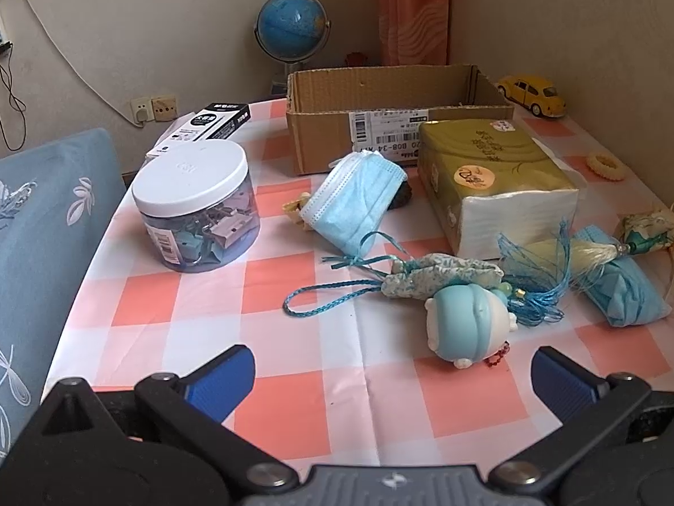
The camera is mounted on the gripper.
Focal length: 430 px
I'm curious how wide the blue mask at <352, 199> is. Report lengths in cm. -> Looks like 5.1 cm.
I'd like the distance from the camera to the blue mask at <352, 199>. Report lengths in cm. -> 31.6 cm, roughly.
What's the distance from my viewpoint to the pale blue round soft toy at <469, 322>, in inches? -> Around 8.9 in.
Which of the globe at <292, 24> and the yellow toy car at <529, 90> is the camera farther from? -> It would be the globe.
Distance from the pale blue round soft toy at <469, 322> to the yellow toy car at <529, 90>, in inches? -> It's about 17.4 in.
